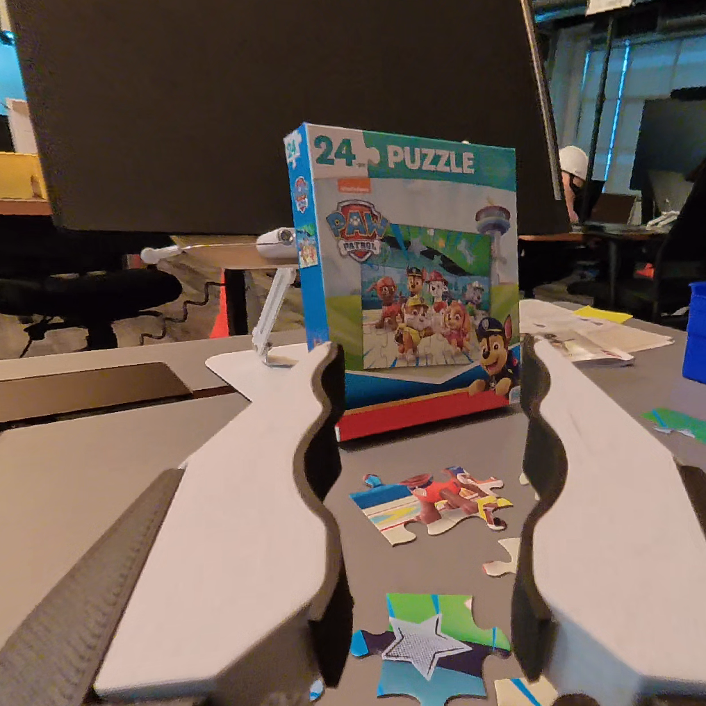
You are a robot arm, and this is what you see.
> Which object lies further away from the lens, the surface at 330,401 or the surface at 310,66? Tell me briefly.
The surface at 310,66 is deeper.
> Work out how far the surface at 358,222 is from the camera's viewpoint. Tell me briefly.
Its depth is about 401 mm.
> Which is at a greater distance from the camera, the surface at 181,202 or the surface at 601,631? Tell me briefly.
Looks like the surface at 181,202.
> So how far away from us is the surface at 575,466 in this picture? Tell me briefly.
The surface at 575,466 sits about 88 mm away.
